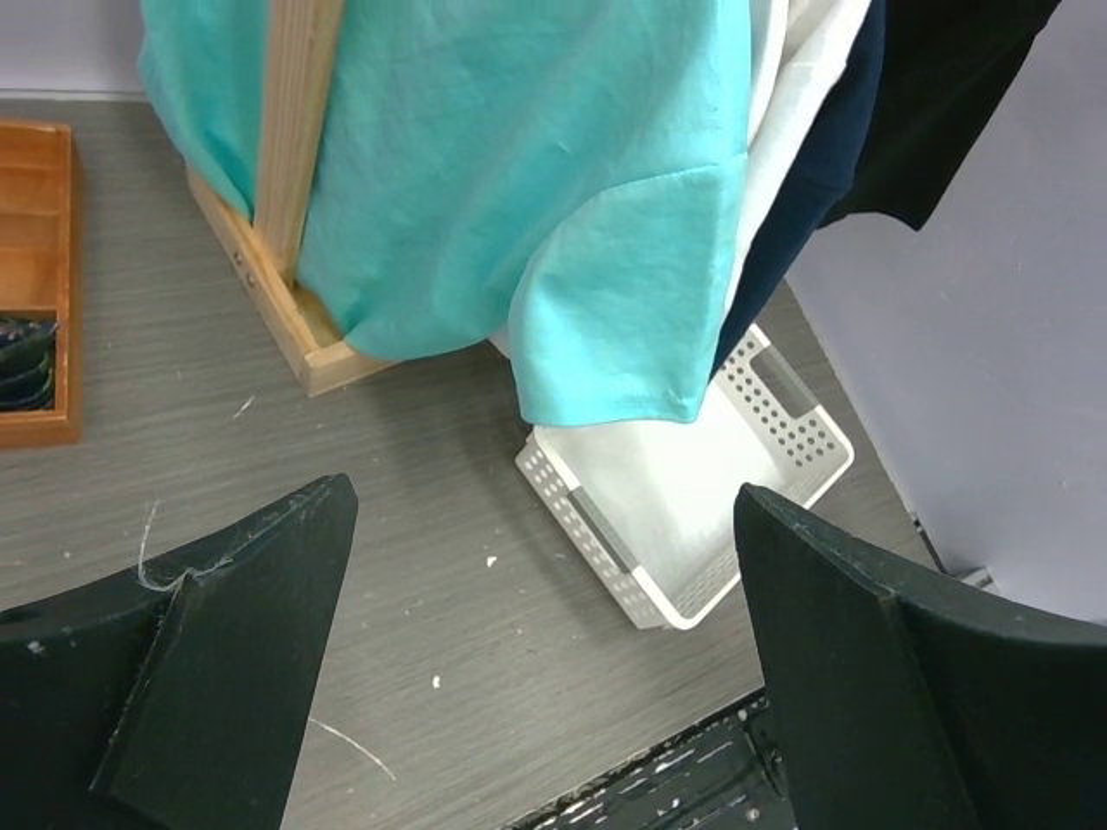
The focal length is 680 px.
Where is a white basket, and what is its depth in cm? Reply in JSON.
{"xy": [774, 410], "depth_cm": 72.3}
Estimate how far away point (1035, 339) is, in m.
0.71
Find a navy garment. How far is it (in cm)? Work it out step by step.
Pixel: (820, 177)
Endpoints: (734, 348), (883, 51)
Apparent size = sqrt((883 - 734)**2 + (348 - 51)**2) = 332 px
Real size ~ 17.8 cm
Distance = focal length * real size / apparent size = 680 * 17.8 / 332 = 36.5 cm
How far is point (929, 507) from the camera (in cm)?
84.9
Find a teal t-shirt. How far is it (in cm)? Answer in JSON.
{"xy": [531, 165], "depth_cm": 33.7}
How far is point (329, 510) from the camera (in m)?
0.13
